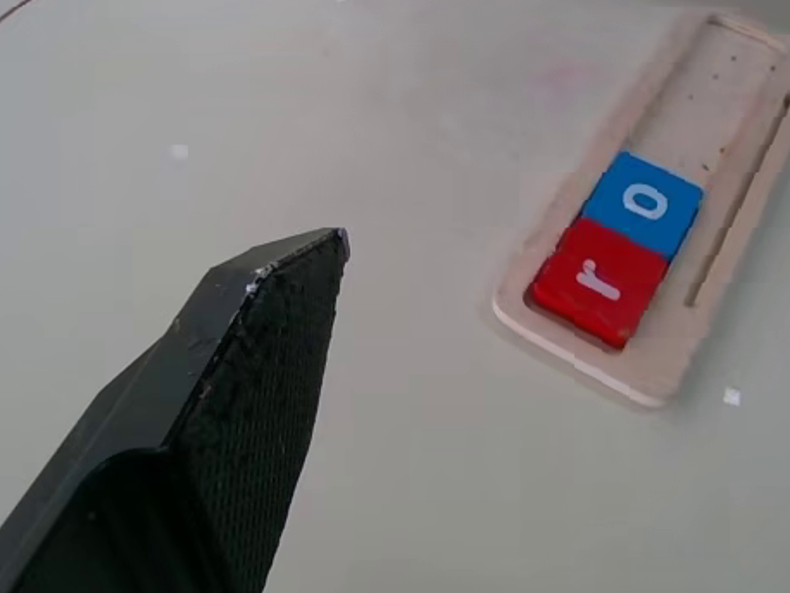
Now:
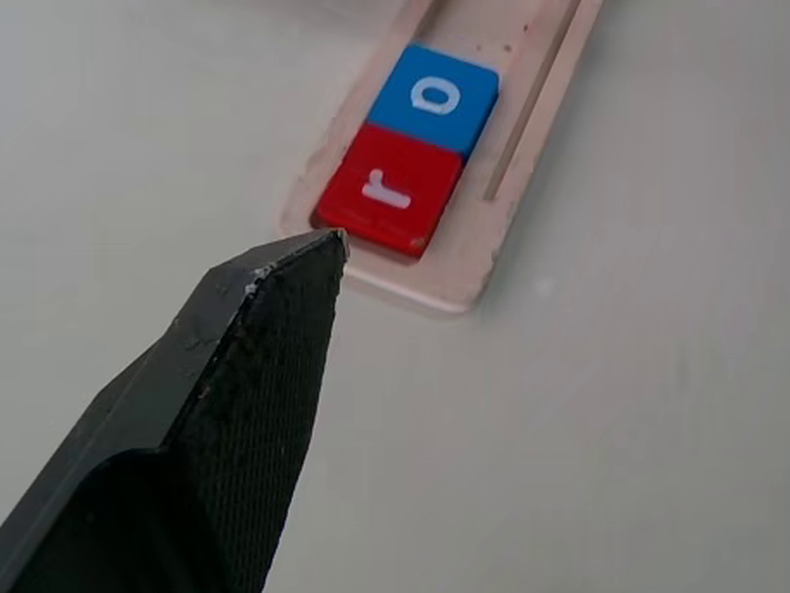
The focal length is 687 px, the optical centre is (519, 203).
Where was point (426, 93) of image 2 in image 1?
[637, 198]
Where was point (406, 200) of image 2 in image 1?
[616, 293]
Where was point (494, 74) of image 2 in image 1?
[698, 190]
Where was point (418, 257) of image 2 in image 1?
[620, 348]
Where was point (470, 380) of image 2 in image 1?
[662, 476]
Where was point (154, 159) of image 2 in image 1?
[384, 220]
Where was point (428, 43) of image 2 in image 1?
[639, 153]
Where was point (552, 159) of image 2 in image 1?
[745, 276]
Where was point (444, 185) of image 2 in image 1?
[651, 284]
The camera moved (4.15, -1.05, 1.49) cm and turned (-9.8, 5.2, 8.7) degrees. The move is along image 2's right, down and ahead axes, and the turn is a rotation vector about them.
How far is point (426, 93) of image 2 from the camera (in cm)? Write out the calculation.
In image 1: (637, 198)
Lens distortion: small
Without the rotation = (637, 198) rotated by (9.8, -5.2, -8.7) degrees = (564, 67)
Parallax in x = 564 - 426 = 138 px
Pixels from centre = 564 - 519 = 45 px
Depth = (focal length × move right - pixels from centre × move ahead) / parallax = (687 × 4.15 - 45 × 1.49) / 138 = (2851.05 - 67.05) / 138 = 2784 / 138 = 20.2 cm
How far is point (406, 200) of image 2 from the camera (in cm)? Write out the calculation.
In image 1: (616, 293)
Lens distortion: small
Without the rotation = (616, 293) rotated by (9.8, -5.2, -8.7) degrees = (556, 164)
Parallax in x = 556 - 406 = 150 px
Pixels from centre = 556 - 519 = 37 px
Depth = (focal length × move right - pixels from centre × move ahead) / parallax = (687 × 4.15 - 37 × 1.49) / 150 = (2851.05 - 55.13) / 150 = 2795.92 / 150 = 18.6 cm
